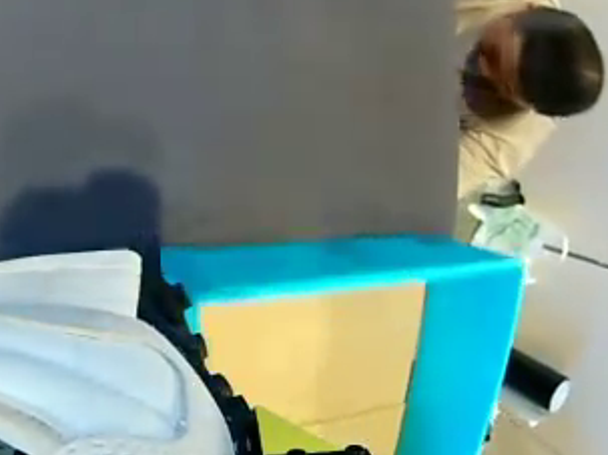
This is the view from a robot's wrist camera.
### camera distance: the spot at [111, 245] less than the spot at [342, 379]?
yes

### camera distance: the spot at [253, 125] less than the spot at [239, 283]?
no

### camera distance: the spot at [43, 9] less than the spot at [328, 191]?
yes

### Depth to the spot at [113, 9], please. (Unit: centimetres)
30.1

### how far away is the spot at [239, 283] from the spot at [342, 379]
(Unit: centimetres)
25.8

